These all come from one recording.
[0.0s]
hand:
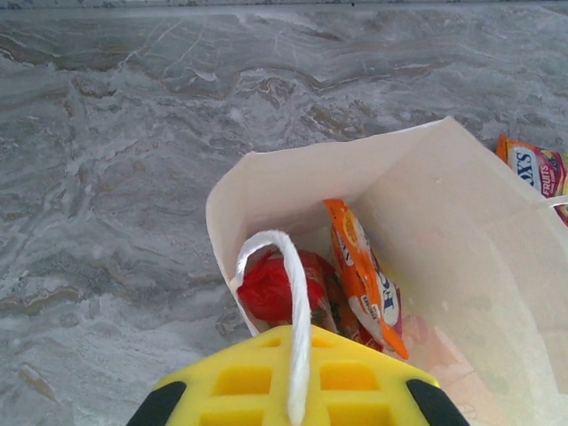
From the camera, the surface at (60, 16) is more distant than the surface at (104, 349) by 93 millimetres.
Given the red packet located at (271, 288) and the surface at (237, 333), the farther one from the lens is the surface at (237, 333).
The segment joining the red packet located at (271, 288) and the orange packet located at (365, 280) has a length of 81 millimetres.
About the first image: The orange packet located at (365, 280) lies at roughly 291 millimetres from the camera.
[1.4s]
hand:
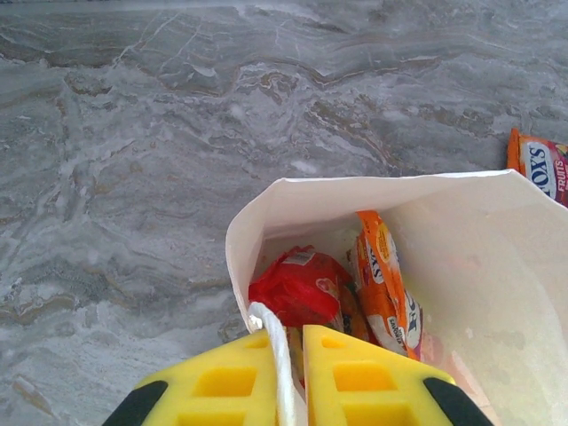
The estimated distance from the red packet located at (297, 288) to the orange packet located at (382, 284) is 67 millimetres.
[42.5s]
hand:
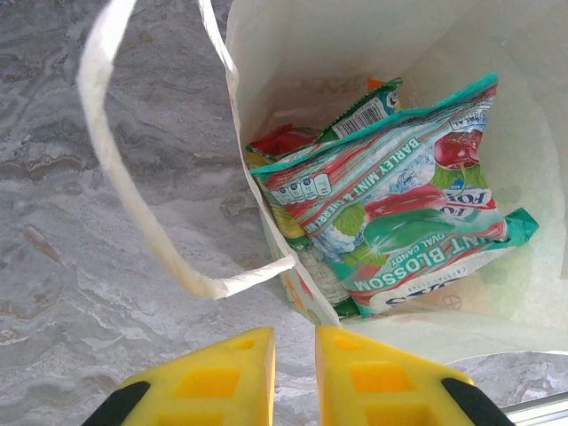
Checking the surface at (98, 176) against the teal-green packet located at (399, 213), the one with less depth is the teal-green packet located at (399, 213).
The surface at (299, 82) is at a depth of 277 millimetres.
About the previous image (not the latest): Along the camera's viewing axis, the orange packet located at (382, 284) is 268 millimetres out.
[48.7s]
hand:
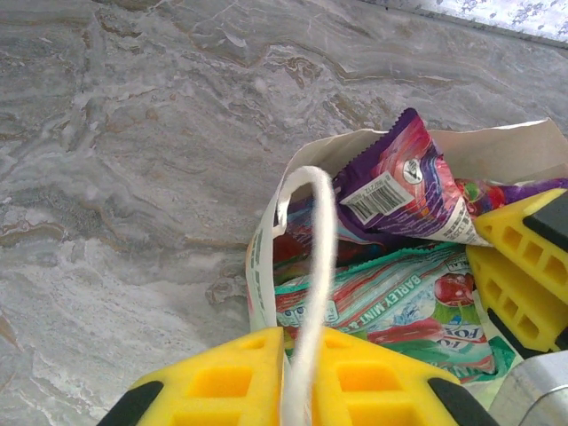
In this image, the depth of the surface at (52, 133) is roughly 359 millimetres.
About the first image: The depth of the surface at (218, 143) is 448 millimetres.
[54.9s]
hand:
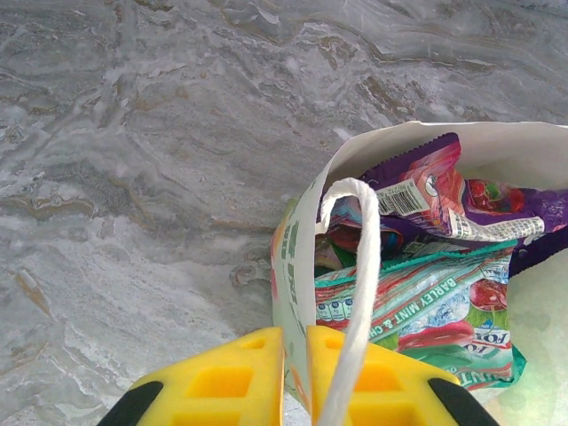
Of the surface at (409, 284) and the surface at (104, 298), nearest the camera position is the surface at (409, 284).
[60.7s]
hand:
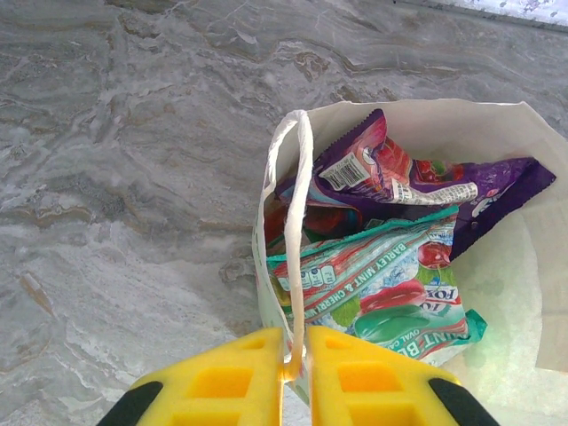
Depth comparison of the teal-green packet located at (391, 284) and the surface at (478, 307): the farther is the surface at (478, 307).
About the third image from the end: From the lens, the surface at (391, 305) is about 197 millimetres away.
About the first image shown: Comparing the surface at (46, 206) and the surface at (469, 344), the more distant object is the surface at (46, 206).
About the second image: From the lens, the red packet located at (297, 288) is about 285 millimetres away.
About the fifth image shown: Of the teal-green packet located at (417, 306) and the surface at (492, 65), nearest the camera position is the teal-green packet located at (417, 306).
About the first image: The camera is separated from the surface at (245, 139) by 456 millimetres.
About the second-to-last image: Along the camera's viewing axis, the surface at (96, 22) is 380 millimetres out.
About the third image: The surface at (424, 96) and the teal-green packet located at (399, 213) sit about 126 millimetres from each other.
